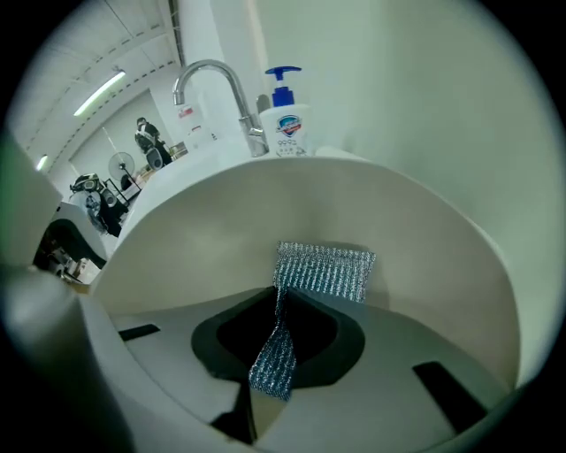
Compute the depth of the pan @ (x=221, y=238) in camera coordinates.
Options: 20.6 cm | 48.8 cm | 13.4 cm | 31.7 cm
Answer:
13.4 cm
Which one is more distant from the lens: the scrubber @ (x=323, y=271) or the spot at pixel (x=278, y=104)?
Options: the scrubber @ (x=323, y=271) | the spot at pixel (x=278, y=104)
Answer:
the spot at pixel (x=278, y=104)
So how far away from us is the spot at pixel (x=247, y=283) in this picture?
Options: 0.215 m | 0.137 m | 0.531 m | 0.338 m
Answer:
0.137 m
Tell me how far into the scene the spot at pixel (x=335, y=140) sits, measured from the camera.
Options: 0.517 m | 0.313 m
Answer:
0.313 m
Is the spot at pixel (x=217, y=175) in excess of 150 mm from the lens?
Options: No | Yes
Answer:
No
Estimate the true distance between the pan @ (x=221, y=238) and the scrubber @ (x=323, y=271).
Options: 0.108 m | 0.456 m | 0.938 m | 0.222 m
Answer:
0.108 m
